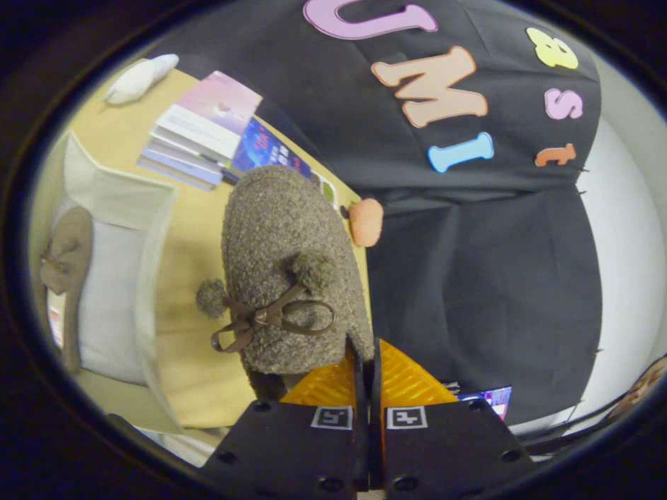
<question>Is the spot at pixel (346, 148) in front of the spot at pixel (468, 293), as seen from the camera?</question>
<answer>Yes.</answer>
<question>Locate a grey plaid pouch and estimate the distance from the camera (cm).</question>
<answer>Not found.</answer>
